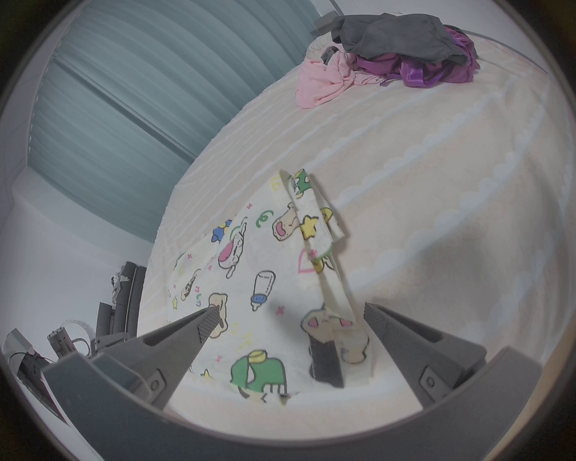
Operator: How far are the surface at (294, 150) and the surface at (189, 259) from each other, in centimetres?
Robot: ~24.2 centimetres
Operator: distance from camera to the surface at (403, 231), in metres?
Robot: Somewhere near 0.106 metres.
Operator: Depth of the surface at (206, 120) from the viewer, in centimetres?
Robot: Estimated at 106.6 centimetres.
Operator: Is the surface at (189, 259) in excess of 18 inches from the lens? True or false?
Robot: false
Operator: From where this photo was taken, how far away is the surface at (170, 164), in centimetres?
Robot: Roughly 123.3 centimetres.
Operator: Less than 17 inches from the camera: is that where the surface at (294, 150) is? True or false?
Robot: true
